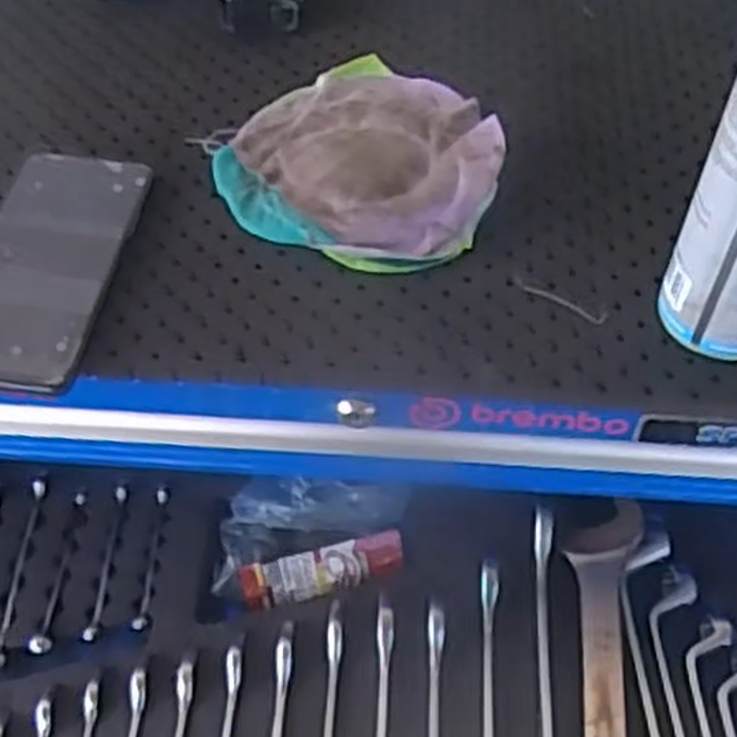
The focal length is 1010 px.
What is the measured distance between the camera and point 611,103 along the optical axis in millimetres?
641

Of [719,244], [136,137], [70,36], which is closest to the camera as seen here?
[719,244]

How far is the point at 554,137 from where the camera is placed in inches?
24.19

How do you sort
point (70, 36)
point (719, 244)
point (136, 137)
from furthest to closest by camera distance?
1. point (70, 36)
2. point (136, 137)
3. point (719, 244)

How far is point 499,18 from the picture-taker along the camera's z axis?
2.236 ft

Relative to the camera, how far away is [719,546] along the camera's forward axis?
621mm

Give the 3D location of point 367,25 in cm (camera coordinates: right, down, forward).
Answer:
(-0.1, -22.5, 68.1)

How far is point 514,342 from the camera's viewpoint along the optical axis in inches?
20.30

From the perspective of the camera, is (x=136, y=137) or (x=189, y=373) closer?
(x=189, y=373)

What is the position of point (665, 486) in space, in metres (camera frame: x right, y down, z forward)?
(0.182, 0.073, 0.623)

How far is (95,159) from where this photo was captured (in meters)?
0.584

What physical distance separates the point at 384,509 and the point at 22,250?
252mm

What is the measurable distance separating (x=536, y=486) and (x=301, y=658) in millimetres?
175

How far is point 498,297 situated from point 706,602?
241 millimetres

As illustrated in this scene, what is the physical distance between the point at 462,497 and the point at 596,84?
0.273 meters

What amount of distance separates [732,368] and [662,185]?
0.443 feet

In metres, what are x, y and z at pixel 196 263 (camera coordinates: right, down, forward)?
(-0.093, -0.057, 0.547)

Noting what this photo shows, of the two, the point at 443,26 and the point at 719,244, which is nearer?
the point at 719,244

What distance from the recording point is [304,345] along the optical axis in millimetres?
512

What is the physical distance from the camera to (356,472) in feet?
1.987

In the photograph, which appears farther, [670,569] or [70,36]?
[70,36]

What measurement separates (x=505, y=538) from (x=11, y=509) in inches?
12.26

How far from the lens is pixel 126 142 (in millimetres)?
611
